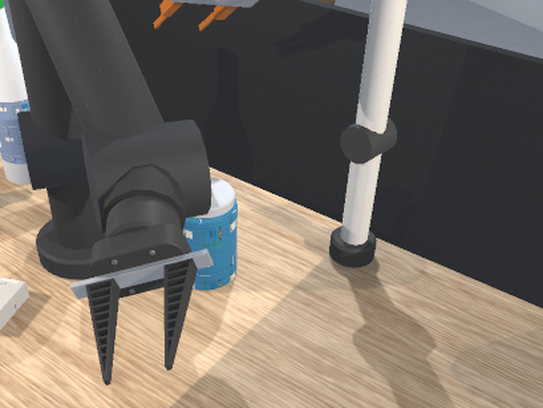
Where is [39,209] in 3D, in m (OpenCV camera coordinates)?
(-0.371, 0.009, 1.033)

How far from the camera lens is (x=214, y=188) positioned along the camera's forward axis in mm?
854

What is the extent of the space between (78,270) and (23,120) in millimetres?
216

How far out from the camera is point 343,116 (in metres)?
1.145

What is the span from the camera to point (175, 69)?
52.62 inches

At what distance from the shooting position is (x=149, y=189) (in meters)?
0.588

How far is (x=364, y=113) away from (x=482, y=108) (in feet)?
0.871

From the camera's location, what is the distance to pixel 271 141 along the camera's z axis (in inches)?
50.04

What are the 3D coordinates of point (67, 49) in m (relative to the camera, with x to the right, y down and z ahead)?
(-0.200, -0.150, 0.639)

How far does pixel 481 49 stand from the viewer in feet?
3.115

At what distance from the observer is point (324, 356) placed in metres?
0.800

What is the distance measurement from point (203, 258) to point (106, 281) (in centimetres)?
8.6

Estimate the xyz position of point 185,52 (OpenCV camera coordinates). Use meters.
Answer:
(-0.172, -0.301, 1.299)

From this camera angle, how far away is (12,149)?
3.449 feet

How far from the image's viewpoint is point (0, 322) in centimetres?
81.1

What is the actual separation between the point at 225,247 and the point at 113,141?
28.0cm
